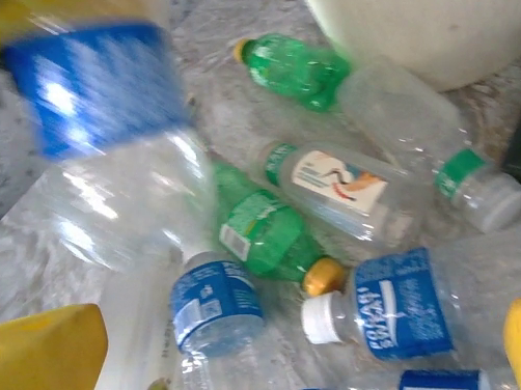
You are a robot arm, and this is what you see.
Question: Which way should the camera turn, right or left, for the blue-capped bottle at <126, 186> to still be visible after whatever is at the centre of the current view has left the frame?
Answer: left

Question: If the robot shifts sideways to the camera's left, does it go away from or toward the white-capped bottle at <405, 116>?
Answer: away from

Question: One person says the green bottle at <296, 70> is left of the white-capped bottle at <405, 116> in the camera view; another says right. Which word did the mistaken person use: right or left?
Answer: right

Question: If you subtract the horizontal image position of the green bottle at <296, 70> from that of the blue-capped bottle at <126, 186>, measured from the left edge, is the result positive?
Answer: no

